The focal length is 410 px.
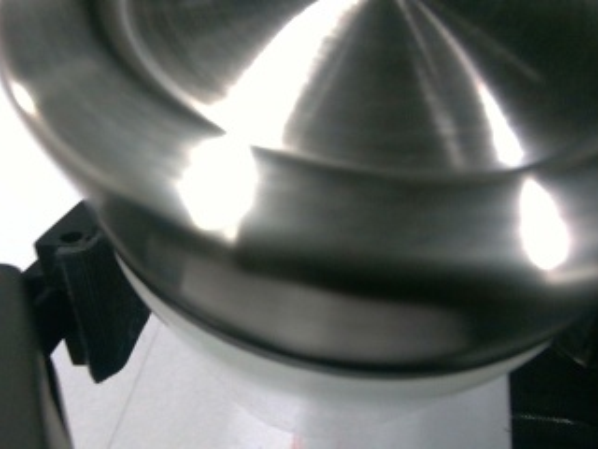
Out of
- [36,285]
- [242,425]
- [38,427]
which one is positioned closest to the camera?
[38,427]

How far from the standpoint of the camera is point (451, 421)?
21.3 cm

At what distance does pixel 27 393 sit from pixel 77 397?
0.203m

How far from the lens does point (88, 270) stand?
2.98 inches

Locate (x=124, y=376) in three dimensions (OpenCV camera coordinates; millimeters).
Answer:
(-98, 85, 227)

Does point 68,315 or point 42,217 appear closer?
point 68,315

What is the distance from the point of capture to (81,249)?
0.245 ft

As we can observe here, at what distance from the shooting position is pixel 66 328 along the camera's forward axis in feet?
0.264

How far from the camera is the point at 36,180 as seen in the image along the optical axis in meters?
0.302

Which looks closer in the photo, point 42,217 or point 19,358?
point 19,358

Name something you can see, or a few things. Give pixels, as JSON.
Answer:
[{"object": "lid", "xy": [357, 141]}]

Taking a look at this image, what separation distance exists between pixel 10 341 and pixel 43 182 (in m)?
0.286

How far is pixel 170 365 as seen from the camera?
230 millimetres

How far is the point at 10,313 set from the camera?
0.065 metres

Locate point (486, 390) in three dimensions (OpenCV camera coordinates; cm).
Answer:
(10.4, 9.1, 22.1)

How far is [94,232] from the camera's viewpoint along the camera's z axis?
81 millimetres

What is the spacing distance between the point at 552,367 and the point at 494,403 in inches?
1.69

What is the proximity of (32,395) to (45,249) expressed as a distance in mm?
34
